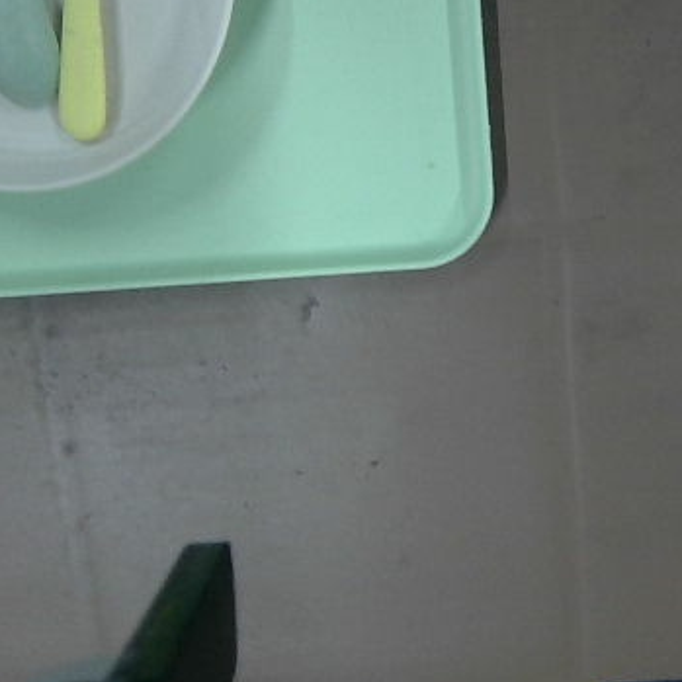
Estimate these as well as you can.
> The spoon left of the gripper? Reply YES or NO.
YES
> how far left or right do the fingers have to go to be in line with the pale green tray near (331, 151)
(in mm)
Left: 63 mm
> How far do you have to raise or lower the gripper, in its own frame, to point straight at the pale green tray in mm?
Up: 70 mm
